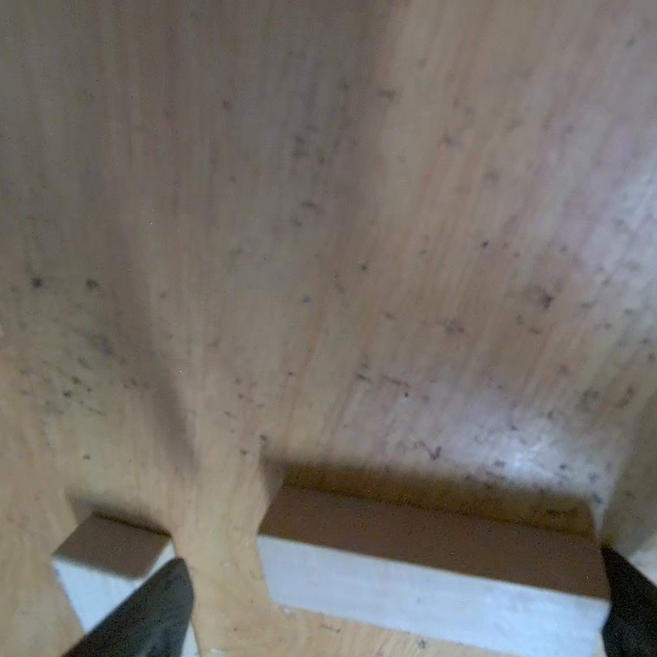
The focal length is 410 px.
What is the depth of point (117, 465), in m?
0.111
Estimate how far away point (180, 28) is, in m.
0.061
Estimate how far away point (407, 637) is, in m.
0.120
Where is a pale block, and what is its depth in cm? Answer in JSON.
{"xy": [493, 586], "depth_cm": 8.0}
